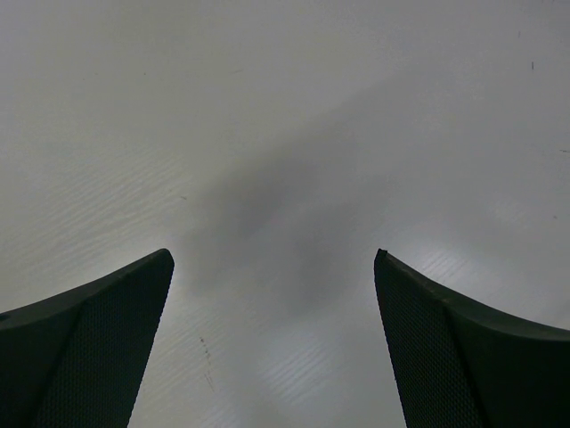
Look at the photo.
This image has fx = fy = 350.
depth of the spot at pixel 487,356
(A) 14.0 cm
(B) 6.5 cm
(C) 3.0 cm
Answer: B
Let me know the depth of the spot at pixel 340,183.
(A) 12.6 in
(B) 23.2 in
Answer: A
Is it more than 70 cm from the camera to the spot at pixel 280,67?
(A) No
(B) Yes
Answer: A
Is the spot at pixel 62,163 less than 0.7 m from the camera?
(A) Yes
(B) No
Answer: A
